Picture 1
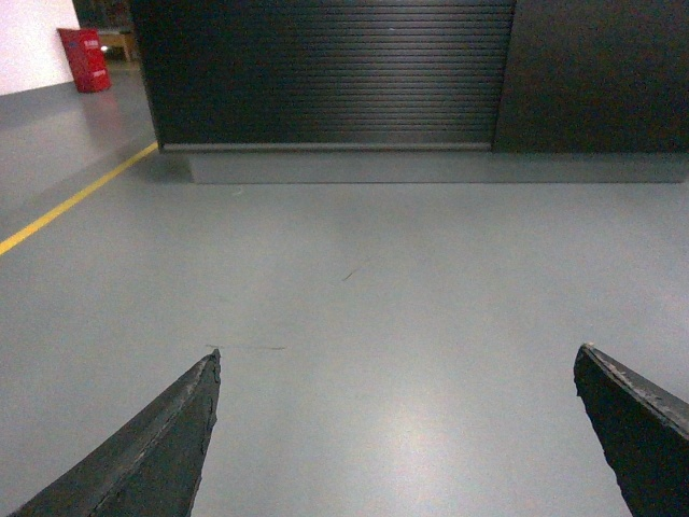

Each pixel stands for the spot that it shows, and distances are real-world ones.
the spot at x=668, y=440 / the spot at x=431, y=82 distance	1.70 metres
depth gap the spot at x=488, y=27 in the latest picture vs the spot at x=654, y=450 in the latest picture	1.44 metres
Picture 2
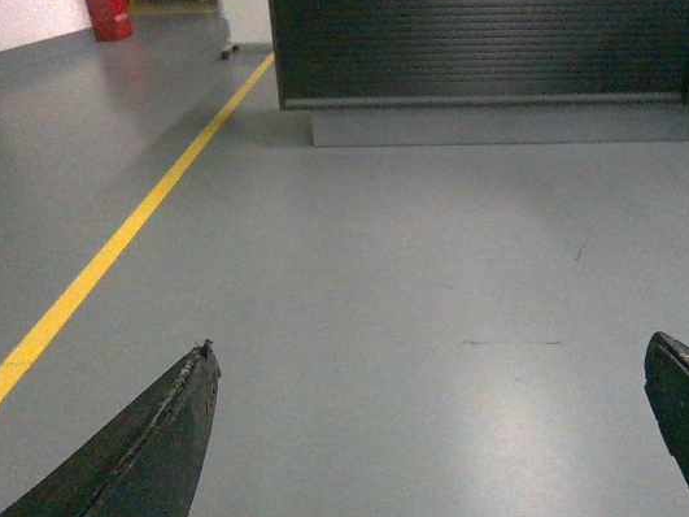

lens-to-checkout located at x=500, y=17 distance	1.56 metres
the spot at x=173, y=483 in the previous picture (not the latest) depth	0.08 metres
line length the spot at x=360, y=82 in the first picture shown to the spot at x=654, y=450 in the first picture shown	1.69 metres
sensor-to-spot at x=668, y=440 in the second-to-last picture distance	0.07 metres
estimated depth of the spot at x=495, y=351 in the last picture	0.90 metres
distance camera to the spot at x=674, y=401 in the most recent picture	0.08 metres
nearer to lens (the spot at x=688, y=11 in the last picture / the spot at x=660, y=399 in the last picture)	the spot at x=660, y=399 in the last picture
